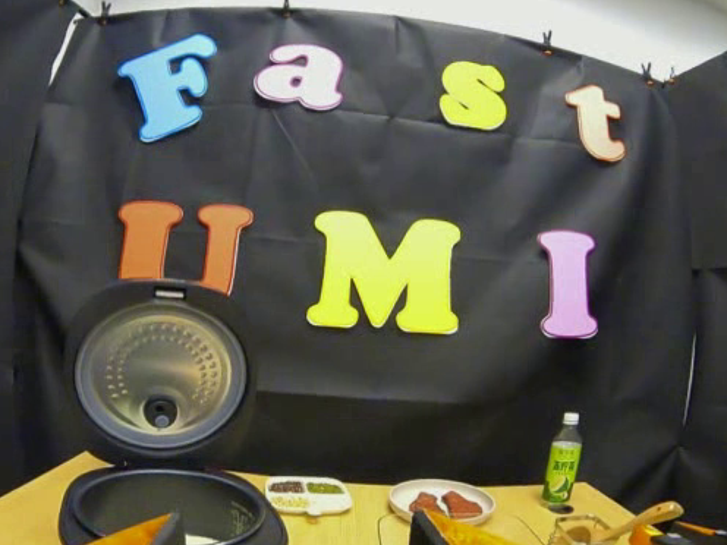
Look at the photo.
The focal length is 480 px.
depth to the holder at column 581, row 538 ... 46.6 cm
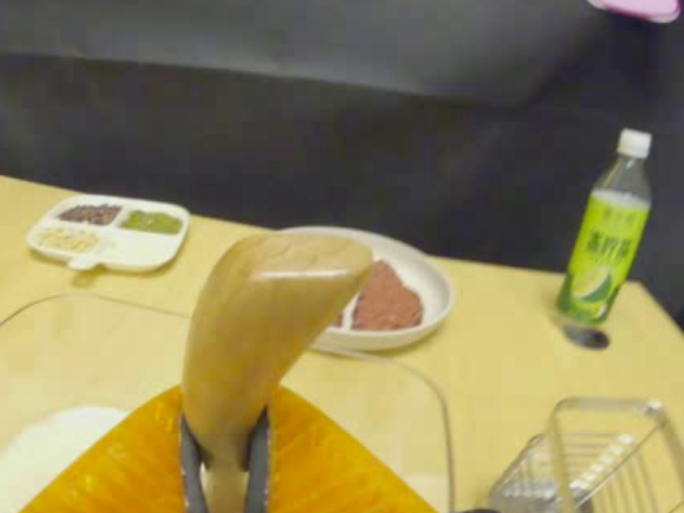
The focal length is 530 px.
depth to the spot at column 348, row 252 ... 10.4 cm
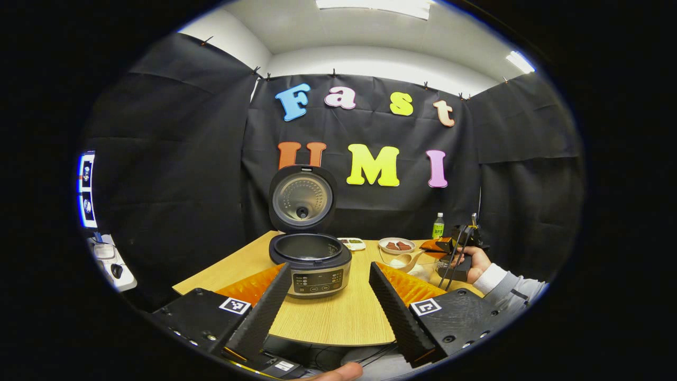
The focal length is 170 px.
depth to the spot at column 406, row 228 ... 103.7 cm
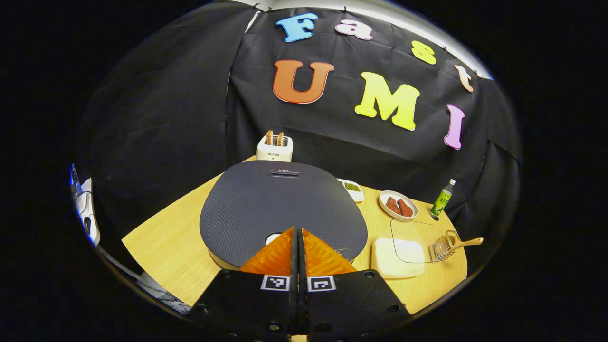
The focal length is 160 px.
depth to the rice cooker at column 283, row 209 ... 16.8 cm
